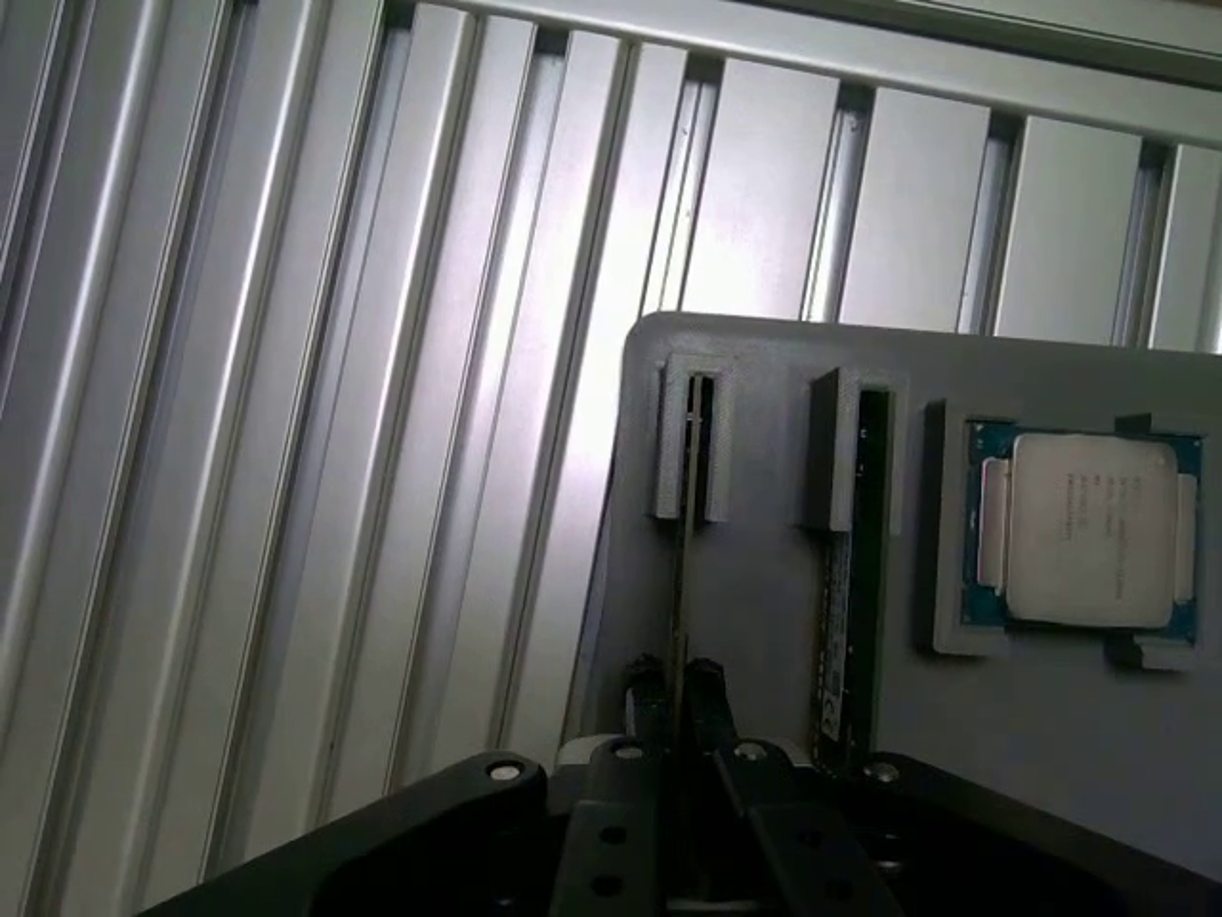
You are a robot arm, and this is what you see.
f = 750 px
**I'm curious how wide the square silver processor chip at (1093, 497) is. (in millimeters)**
38mm

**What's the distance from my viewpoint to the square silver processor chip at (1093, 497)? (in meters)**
0.169m

